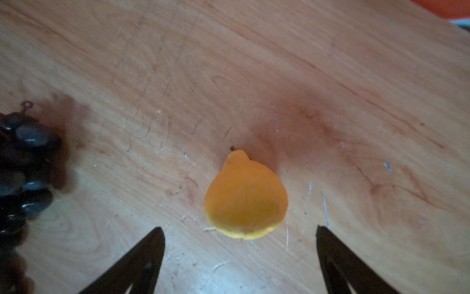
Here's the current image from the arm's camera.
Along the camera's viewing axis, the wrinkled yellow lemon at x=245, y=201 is 9 cm out.
